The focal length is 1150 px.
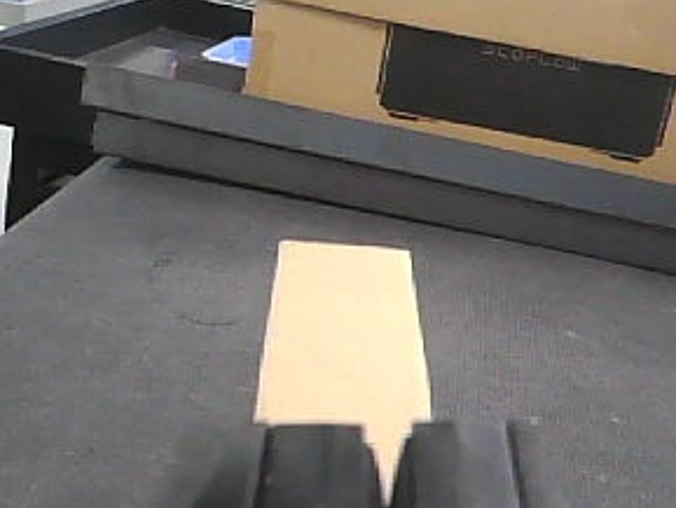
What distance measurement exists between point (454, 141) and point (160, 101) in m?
0.24

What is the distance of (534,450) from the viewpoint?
0.11 metres

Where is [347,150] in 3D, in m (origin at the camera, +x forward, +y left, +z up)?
(0.941, -0.009, 0.084)

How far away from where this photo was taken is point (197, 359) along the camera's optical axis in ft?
2.22

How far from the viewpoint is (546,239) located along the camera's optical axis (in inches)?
37.48

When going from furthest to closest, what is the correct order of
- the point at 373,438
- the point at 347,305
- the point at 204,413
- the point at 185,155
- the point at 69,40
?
the point at 69,40, the point at 185,155, the point at 204,413, the point at 347,305, the point at 373,438

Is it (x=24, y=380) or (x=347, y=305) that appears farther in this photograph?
(x=24, y=380)

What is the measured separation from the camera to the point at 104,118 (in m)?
0.96

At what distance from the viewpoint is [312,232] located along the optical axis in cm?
89.7

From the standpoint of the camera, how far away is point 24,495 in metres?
0.53

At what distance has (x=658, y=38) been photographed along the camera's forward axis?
91.0cm

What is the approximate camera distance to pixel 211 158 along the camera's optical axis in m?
0.96

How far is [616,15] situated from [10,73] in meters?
0.76

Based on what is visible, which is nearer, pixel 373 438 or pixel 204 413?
pixel 373 438

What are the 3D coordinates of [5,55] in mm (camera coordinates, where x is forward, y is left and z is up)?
(1355, 387, 233)

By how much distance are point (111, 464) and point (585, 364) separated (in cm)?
33.4

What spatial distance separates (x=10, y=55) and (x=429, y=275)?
720 millimetres

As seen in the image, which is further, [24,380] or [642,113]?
[642,113]

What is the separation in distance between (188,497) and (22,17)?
116.4 cm

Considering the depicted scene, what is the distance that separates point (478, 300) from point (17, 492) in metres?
0.39

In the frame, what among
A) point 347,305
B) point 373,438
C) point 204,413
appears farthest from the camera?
point 204,413

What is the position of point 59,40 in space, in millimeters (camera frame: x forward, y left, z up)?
(1488, 357, 275)

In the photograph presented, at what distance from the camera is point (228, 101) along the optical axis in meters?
0.94
